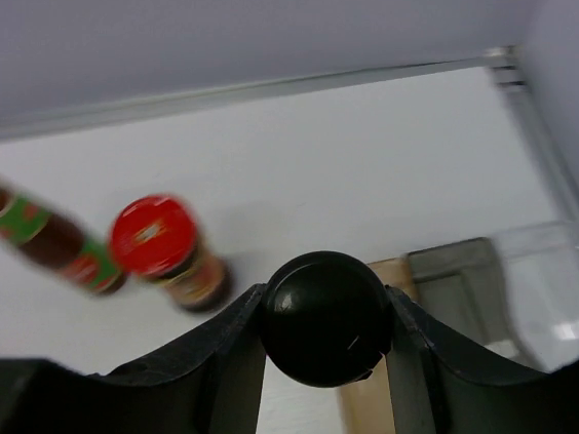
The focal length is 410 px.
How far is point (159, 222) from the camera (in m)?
0.298
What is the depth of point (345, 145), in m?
0.488
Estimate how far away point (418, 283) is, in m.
0.411
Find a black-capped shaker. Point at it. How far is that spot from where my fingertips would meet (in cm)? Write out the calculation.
Where the fingertips would meet: pixel (325, 294), depth ≈ 14.9 cm
Black-capped shaker: pixel (324, 318), depth ≈ 12.4 cm
Ahead = object depth - fingertip depth = 12.4 - 14.9 = -2.5 cm
Right of the fingertips ≈ 0.0 cm
Down from the fingertips ≈ 0.4 cm
Straight-line distance = √(ahead² + right² + down²) = √((-2.5)² + 0.0² + 0.4²) = 2.5 cm
